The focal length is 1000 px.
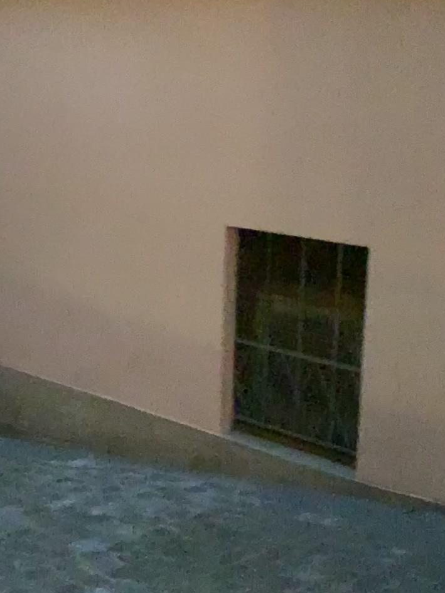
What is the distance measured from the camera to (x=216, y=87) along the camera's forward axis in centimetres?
424

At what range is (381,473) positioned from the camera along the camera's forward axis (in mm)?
3903

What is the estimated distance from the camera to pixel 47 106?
499cm

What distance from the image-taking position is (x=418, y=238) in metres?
3.65

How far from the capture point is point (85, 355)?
5.03 m

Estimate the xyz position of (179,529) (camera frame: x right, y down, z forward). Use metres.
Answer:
(-0.16, 0.88, 3.81)

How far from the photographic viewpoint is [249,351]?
176 inches

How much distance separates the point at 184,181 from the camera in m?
4.42

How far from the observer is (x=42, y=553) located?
3644 mm

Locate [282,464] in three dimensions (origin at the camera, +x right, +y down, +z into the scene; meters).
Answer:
(0.26, 0.73, 4.34)

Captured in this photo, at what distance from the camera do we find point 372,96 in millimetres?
3715

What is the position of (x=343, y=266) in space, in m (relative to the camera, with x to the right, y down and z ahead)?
(0.48, -0.12, 3.95)
